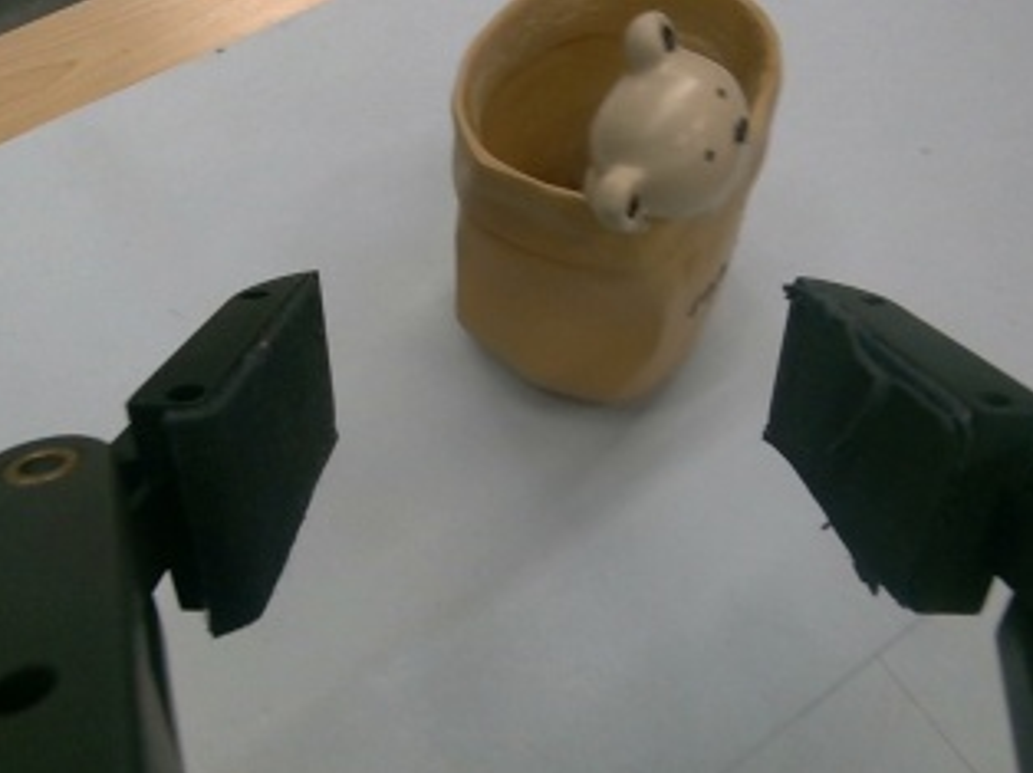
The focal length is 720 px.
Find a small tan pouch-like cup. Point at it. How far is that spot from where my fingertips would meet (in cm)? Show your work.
Where the fingertips would meet: at (538, 360), depth: about 10.8 cm
Small tan pouch-like cup: at (587, 297), depth: about 16.1 cm
Forward = object depth - fingertip depth = 16.1 - 10.8 = 5.3 cm
Right of the fingertips: about 1.3 cm
Down from the fingertips: about -1.7 cm
Straight-line distance = sqrt(forward^2 + right^2 + down^2) = sqrt(5.3^2 + 1.3^2 + (-1.7)^2) = 5.7 cm
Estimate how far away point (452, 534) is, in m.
0.186
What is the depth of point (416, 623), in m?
0.177
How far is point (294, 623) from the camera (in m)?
0.178
